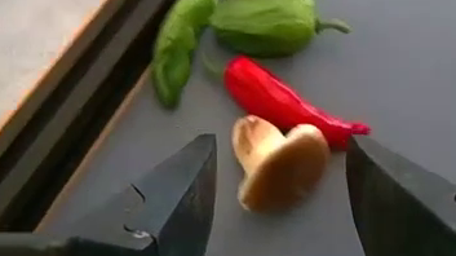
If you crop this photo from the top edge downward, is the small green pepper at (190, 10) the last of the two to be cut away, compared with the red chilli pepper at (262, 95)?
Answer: no
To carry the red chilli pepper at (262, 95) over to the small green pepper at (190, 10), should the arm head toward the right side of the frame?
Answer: no
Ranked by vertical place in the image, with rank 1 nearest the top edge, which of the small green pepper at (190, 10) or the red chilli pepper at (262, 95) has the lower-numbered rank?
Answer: the small green pepper
